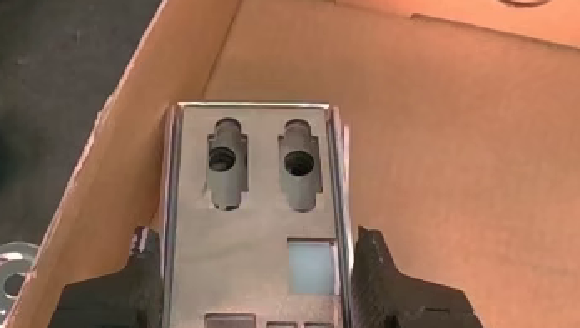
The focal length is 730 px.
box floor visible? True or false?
True.
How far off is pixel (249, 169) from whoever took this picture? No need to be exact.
Around 19 cm.
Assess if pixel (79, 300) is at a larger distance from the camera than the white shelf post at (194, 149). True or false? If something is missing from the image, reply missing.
missing
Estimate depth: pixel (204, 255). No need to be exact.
Around 17 cm.
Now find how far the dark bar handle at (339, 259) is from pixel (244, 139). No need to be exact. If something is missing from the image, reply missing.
missing
